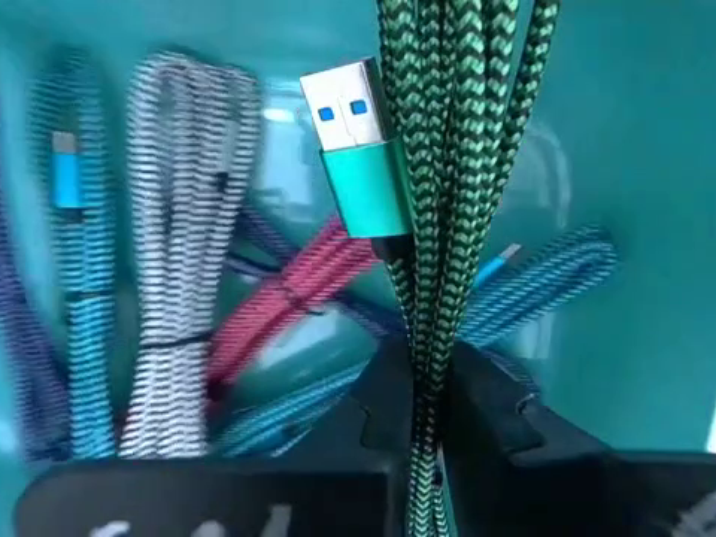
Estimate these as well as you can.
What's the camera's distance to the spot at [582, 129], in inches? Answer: 6.6 in.
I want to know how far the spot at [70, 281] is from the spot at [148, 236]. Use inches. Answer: 1.4 in.
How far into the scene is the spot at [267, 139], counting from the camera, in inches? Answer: 6.6 in.
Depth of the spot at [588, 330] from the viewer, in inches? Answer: 7.5 in.
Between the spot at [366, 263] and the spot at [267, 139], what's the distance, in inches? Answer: 2.1 in.
